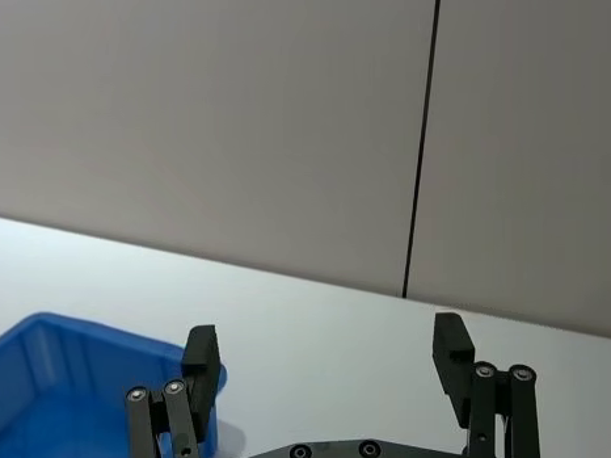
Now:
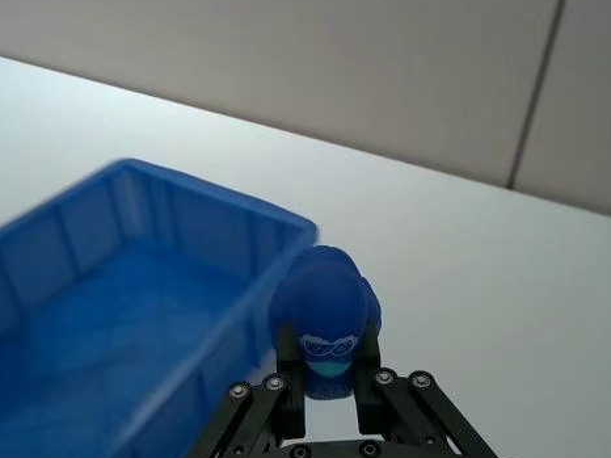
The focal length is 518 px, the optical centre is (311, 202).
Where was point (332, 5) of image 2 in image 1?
[231, 148]
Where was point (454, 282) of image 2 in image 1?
[357, 397]
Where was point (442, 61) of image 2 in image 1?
[331, 191]
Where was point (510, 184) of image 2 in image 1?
[404, 293]
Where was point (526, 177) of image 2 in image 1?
[415, 287]
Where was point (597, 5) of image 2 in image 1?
[448, 144]
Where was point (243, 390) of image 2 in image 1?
on the gripper
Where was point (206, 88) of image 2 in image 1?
[119, 222]
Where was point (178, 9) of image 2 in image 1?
[89, 153]
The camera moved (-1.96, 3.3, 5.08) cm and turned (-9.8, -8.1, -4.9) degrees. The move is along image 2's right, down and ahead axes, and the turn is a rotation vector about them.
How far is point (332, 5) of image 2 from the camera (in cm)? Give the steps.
In image 1: (231, 148)
Lens distortion: small
With the camera's turn undone = (231, 148) rotated by (9.8, 8.1, 4.9) degrees = (312, 53)
Disparity in y = 53 - 5 = 48 px
Pixels from centre = 53 - 202 = -149 px
Depth = (focal length * move down - pixels from centre * move ahead) / disparity = (518 * 3.3 - (-149) * 5.08) / 48 = (1709.4 - (-756.92)) / 48 = 2466.32 / 48 = 51.4 cm
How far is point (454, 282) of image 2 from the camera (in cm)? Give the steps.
In image 1: (357, 397)
Lens distortion: small
With the camera's turn undone = (357, 397) rotated by (9.8, 8.1, 4.9) degrees = (415, 310)
Disparity in x = 415 - 454 = -39 px
Pixels from centre = 415 - 311 = 104 px
Depth = (focal length * move right - pixels from centre * move ahead) / disparity = (518 * (-1.96) - 104 * 5.08) / (-39) = (-1015.28 - 528.32) / (-39) = -1543.6 / (-39) = 39.6 cm
